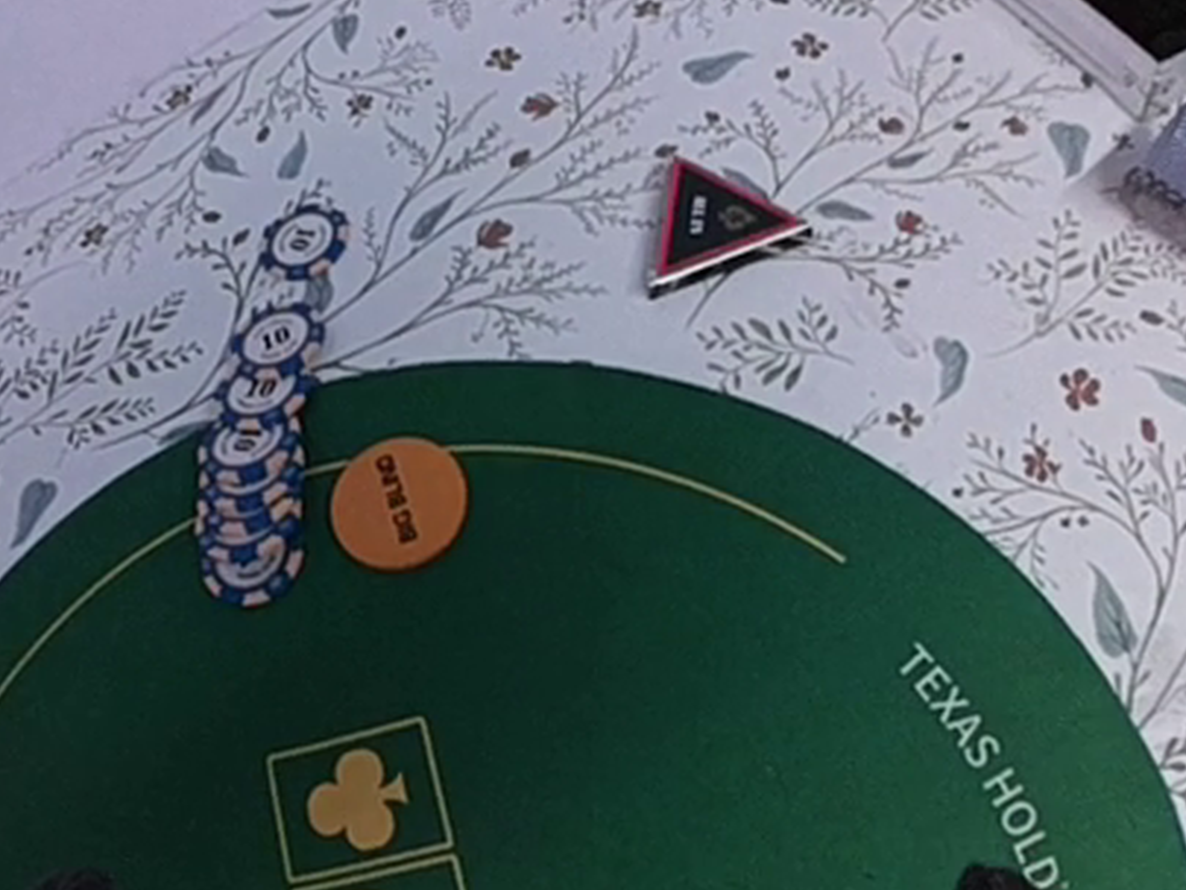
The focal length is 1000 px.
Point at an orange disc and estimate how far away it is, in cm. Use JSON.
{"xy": [399, 502], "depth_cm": 34.0}
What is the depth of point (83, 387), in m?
0.40
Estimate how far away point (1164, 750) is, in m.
0.26
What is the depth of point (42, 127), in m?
0.47
